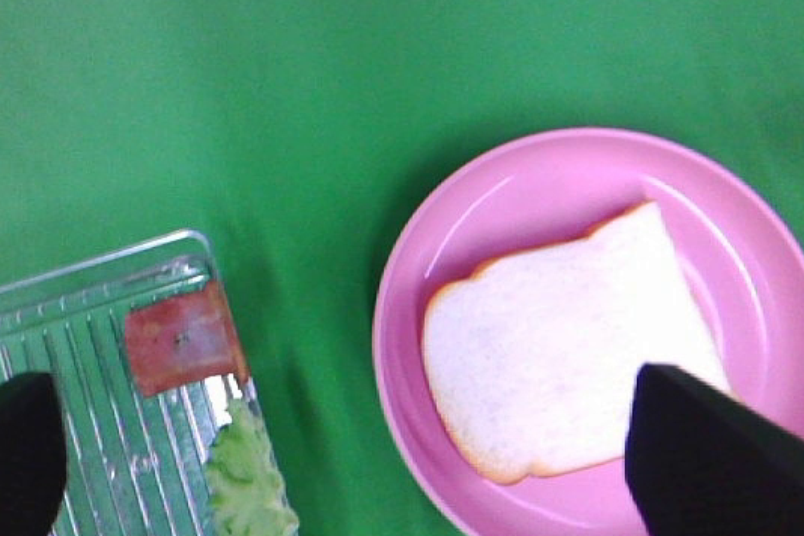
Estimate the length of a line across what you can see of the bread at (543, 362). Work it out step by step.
Actual size: about 12.8 cm
Opposite edges: (435, 403), (695, 305)
Apparent size = sqrt((695 - 435)^2 + (403 - 305)^2) = 278 px
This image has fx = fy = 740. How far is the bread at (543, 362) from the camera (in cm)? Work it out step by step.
Depth = focal length * actual size / apparent size = 740 * 12.8 / 278 = 34.1 cm
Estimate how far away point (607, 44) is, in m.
0.386
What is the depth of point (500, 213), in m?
0.366
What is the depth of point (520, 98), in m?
0.383
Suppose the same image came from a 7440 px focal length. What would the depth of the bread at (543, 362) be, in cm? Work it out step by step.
Depth = focal length * actual size / apparent size = 7440 * 12.8 / 278 = 342.6 cm
